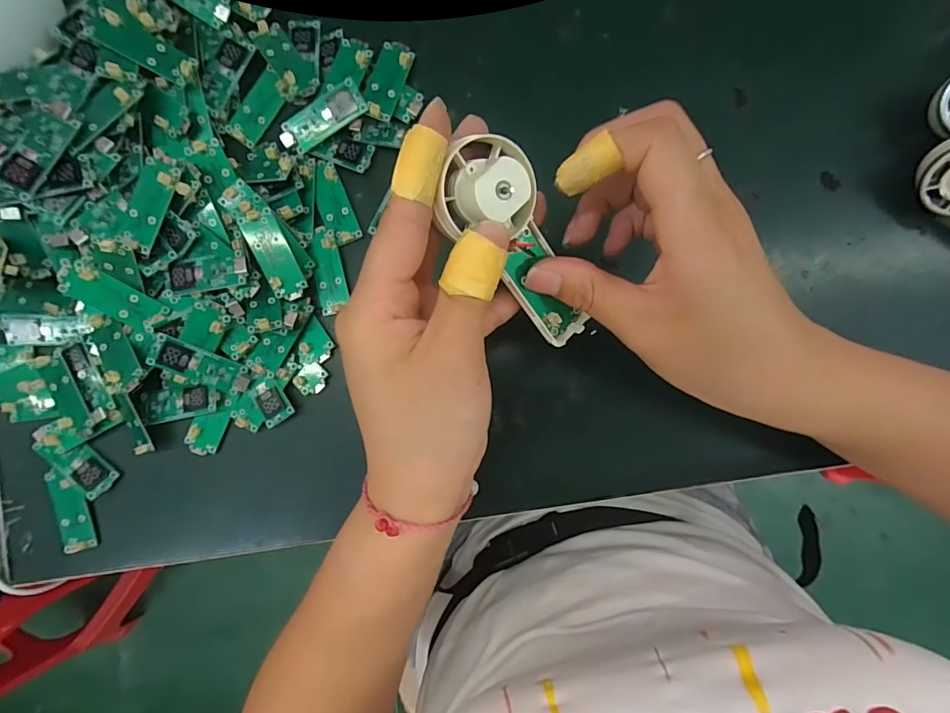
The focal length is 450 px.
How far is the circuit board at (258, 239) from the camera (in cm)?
25.1
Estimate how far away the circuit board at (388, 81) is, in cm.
26.1
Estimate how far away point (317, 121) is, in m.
0.252
